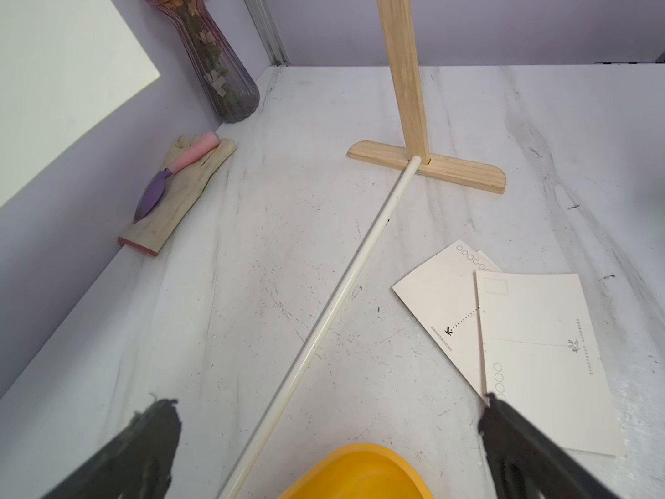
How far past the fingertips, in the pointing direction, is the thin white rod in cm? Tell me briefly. The thin white rod is 17 cm ahead.
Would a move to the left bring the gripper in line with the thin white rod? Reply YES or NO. YES
